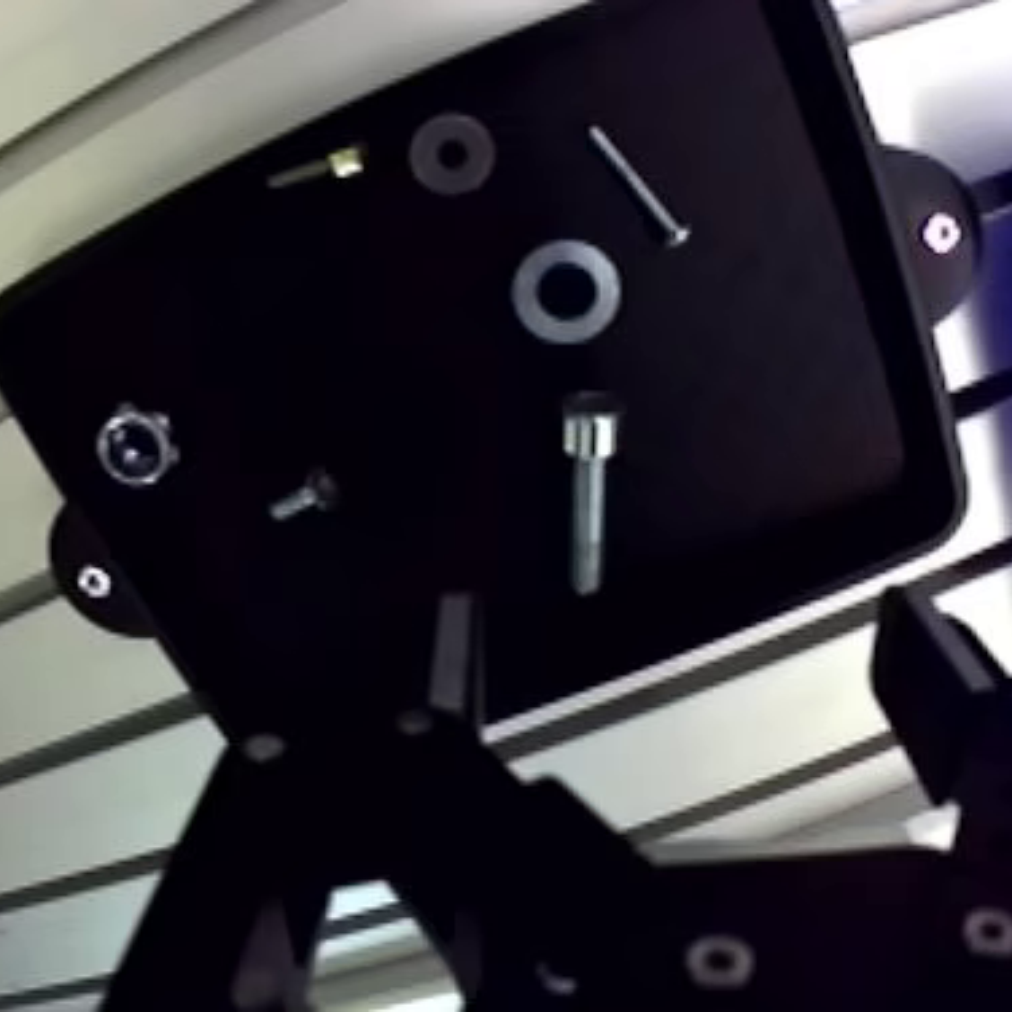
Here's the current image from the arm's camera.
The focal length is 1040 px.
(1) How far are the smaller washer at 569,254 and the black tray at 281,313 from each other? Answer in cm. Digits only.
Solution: 6.5
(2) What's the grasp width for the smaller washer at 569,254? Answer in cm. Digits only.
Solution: 2.4
